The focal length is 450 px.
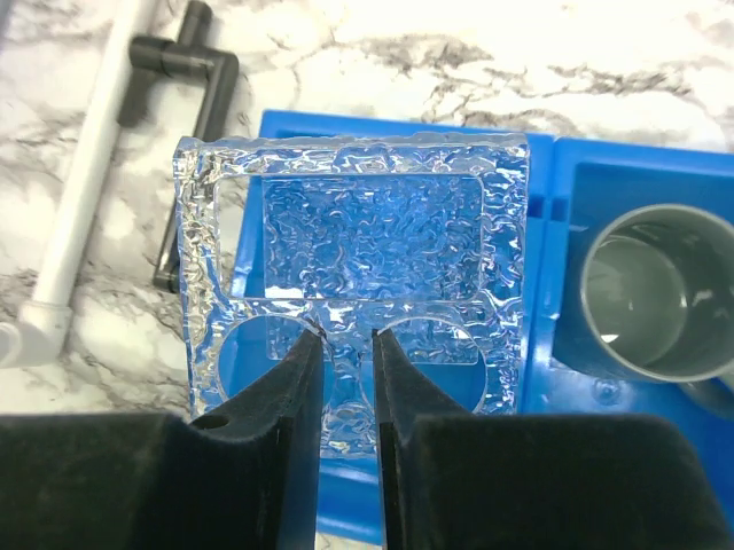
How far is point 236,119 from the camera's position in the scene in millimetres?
367

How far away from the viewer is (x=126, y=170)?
1.231 ft

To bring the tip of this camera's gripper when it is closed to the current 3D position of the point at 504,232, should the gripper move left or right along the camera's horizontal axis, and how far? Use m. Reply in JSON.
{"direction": "right", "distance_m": 0.043}

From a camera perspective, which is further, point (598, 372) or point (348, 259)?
point (598, 372)

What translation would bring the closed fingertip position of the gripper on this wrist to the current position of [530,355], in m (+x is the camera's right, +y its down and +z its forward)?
(0.080, 0.017, 0.059)

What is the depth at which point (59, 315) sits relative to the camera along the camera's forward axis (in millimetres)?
346

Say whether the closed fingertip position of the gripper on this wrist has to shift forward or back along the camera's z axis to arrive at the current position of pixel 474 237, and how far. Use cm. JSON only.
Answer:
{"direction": "back", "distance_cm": 2.1}

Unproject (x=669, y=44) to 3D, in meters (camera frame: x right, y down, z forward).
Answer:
(0.221, -0.173, 0.328)

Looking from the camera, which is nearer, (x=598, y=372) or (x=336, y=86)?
(x=598, y=372)

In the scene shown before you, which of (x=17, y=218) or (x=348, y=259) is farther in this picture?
(x=17, y=218)

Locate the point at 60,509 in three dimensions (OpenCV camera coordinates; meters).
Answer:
(-0.021, 0.016, 0.030)

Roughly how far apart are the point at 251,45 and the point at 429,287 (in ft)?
1.089

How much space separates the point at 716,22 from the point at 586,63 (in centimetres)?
9.4

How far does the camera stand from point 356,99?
35.5 centimetres

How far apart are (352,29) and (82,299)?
31.4 centimetres

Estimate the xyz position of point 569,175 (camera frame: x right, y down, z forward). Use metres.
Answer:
(0.096, -0.049, 0.215)

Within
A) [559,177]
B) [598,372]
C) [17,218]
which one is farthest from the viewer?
[17,218]

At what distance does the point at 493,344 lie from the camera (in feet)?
0.442

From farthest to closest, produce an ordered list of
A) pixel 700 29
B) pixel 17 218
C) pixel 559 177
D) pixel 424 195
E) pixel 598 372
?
pixel 17 218 → pixel 700 29 → pixel 598 372 → pixel 559 177 → pixel 424 195

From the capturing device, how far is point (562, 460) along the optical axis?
0.032 m

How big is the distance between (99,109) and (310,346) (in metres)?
0.344

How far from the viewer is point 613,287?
30.6 centimetres

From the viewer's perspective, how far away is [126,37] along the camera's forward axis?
0.360m

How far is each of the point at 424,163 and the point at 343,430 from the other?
3.36 inches

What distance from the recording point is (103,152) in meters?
0.359

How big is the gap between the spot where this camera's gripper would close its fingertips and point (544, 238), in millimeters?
116
